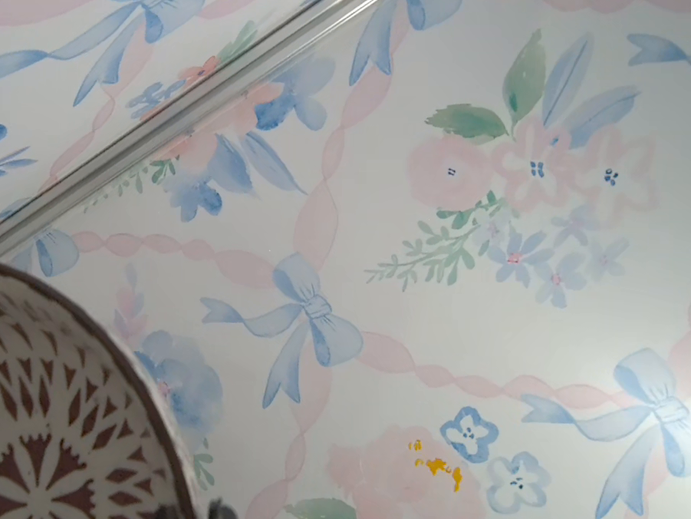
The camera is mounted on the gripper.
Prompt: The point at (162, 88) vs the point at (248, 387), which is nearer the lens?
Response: the point at (162, 88)

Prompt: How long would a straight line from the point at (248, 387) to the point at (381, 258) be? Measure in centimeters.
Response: 23.1 centimeters

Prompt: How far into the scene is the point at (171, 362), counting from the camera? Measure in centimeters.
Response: 66.1 centimeters

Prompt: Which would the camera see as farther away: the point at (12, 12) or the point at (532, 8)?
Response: the point at (532, 8)

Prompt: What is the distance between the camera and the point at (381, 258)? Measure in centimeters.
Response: 68.0 centimeters

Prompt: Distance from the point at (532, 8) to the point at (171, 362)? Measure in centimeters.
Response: 59.4 centimeters

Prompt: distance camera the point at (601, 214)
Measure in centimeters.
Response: 69.9 centimeters

